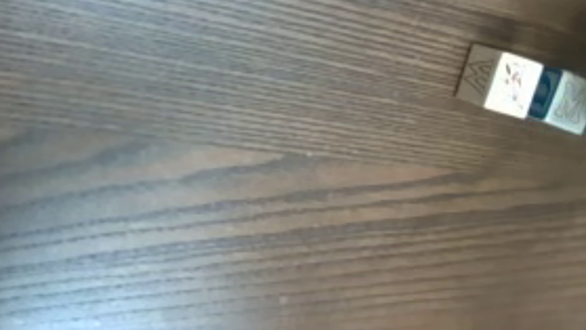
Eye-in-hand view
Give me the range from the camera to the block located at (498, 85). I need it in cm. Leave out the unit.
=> 35.2
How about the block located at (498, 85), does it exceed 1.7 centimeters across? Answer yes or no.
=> Yes.
